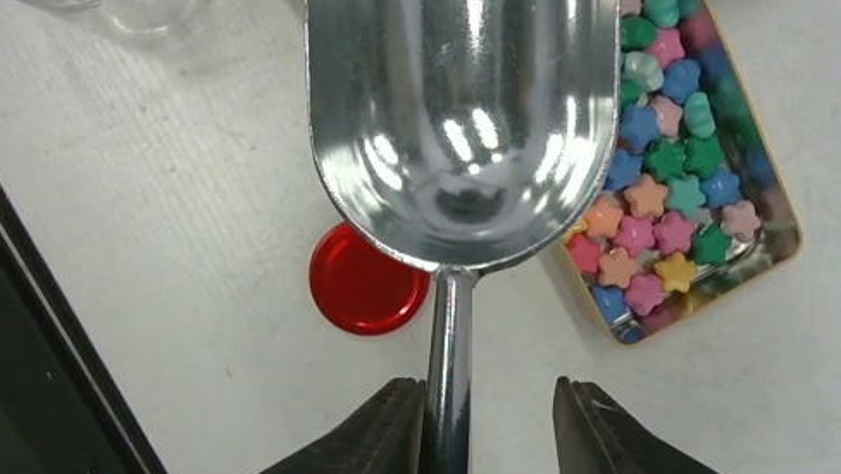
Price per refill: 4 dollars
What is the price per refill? 4 dollars
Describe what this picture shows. A shiny scoop is seen from above between dark gripper fingers, over a pale surface with a round red object and a container of colorful star-shaped pieces.
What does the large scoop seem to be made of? Shiny metal
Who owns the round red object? I can't tell from the photo who owns it.
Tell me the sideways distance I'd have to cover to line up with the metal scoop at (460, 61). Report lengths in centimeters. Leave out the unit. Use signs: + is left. 0.3
